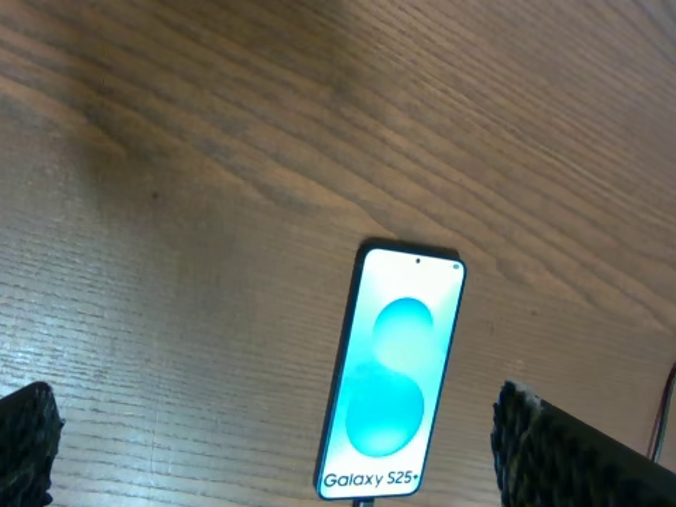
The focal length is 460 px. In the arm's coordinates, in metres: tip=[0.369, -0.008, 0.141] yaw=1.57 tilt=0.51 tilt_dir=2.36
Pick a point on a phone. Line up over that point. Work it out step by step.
Phone: pixel (409, 279)
Where the gripper would land: (176, 291)
Error right in the picture ~ 0.134 m
Error up in the picture ~ 0.001 m
Picture right, in the arm's axes = (cos(yaw), sin(yaw)) = (cos(1.57), sin(1.57)) = (0.001, 1.000)
Picture up, in the arm's axes = (-sin(yaw), cos(yaw)) = (-1.000, 0.001)
Move = error right * picture right + error up * picture up = 0.134 * (0.001, 1.000) + 0.001 * (-1.000, 0.001) = (-0.001, 0.134) m
Target = tip + move = (0.369, -0.008) + (-0.001, 0.134) = (0.368, 0.126) m
Length of the move = sqrt((-0.001)**2 + 0.134**2) = 0.134 m
Lined up already (within 0.02 m)? 0.134 >= 0.02, so no
